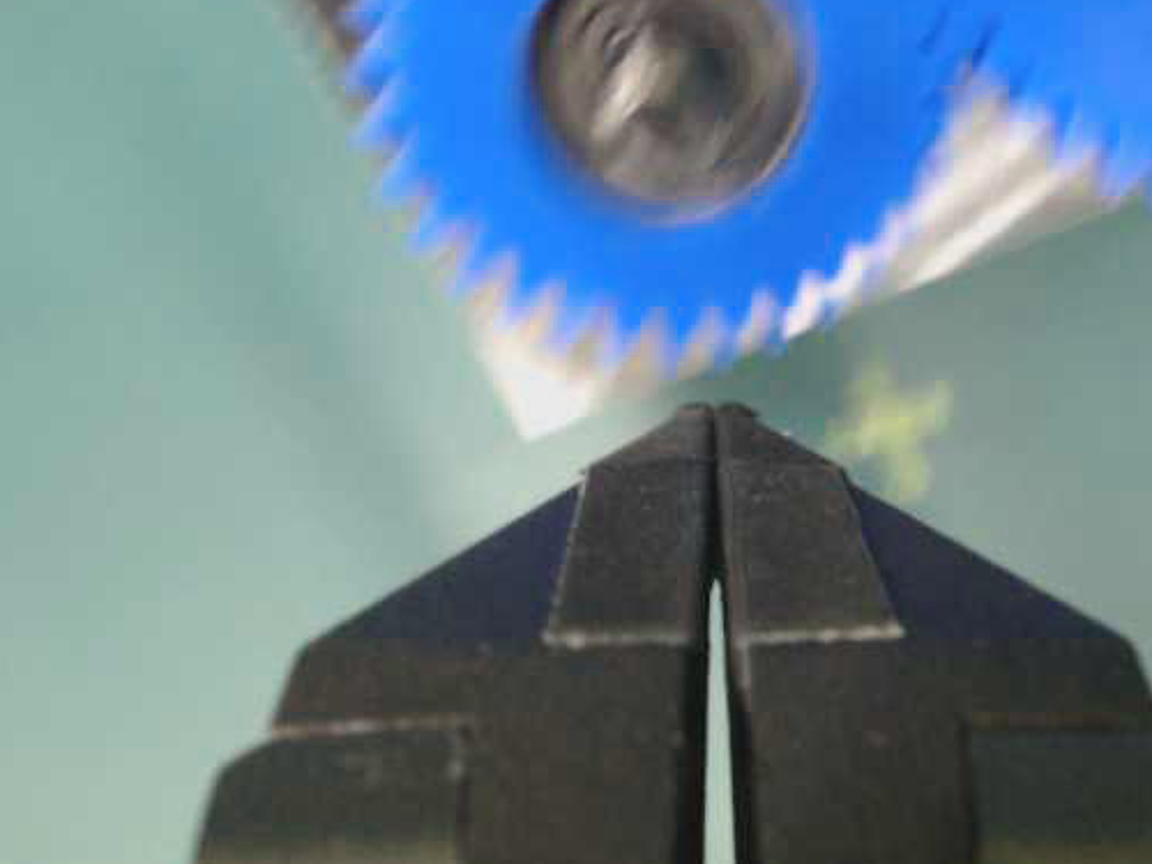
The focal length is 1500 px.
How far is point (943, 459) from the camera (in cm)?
25.4
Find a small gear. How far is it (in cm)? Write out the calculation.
Position in the image: (671, 84)
Endpoints: (374, 97), (945, 97)
Apparent span = 945 - 374 = 571 px
True span: about 5.9 cm
Distance from the camera = focal length * true span / apparent span = 1500 * 5.9 / 571 = 15.5 cm
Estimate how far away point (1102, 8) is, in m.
0.153
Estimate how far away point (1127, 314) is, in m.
0.241
